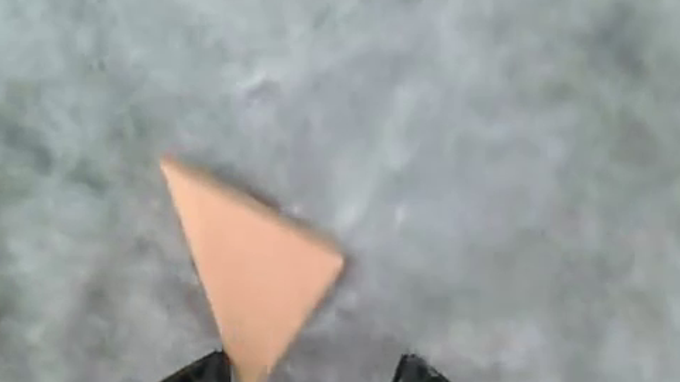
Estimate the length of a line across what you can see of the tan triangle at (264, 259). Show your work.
Real size ≈ 2.6 cm
Endpoints: (201, 282), (330, 237)
Size in the image = √((330 - 201)² + (282 - 237)²) = 137 px
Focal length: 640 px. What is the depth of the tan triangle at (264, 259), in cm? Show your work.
Distance from the camera = focal length × real size / size in the image = 640 × 2.6 / 137 = 12.1 cm
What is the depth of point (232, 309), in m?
0.119
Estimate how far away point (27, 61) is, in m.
0.103
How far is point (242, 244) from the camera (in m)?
0.113
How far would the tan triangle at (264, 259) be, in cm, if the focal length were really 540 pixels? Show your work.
Distance from the camera = focal length × real size / size in the image = 540 × 2.6 / 137 = 10.2 cm
